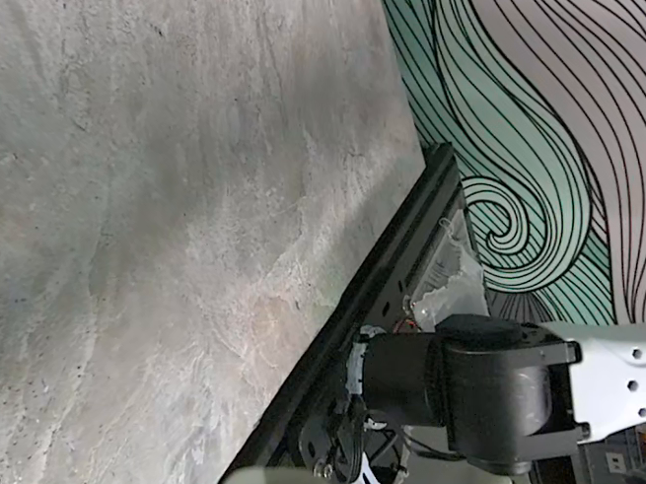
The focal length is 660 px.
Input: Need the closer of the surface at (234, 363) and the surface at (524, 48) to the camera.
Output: surface at (234, 363)
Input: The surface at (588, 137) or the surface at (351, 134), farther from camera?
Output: surface at (588, 137)
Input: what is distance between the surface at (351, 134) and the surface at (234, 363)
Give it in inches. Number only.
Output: 8.8
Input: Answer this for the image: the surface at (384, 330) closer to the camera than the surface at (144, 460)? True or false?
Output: False.
